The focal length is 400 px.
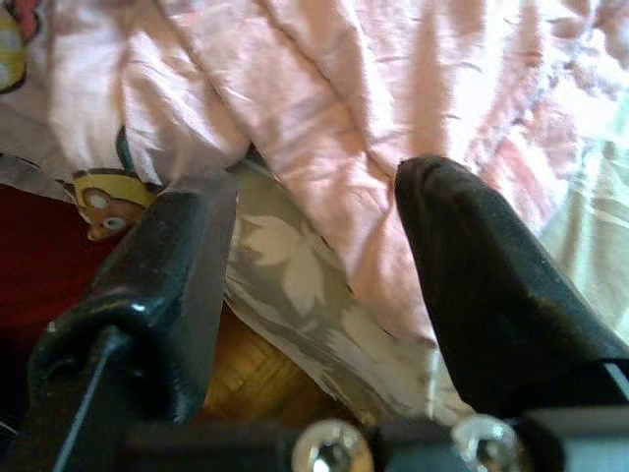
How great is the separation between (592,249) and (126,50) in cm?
29.5

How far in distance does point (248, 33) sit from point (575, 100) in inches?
7.55

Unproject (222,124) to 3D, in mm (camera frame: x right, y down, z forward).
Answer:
(-52, -65, 233)

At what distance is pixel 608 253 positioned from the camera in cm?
20.9

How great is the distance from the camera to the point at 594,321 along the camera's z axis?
0.060 m

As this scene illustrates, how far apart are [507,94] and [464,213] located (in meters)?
0.179

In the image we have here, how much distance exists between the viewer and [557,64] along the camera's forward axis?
0.713 feet

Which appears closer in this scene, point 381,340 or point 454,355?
point 454,355

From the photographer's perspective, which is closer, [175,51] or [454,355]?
[454,355]

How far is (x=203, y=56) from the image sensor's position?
0.233 m

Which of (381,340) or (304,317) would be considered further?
(304,317)

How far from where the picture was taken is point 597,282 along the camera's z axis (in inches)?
8.03

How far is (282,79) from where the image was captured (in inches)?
8.84

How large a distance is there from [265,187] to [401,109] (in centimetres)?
9.3

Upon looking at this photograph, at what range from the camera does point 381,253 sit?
198 millimetres

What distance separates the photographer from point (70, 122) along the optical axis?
23.3 cm

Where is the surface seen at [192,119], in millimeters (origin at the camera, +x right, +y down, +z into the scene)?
(-70, -68, 233)

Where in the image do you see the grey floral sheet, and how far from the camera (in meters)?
(285,285), 0.257 meters
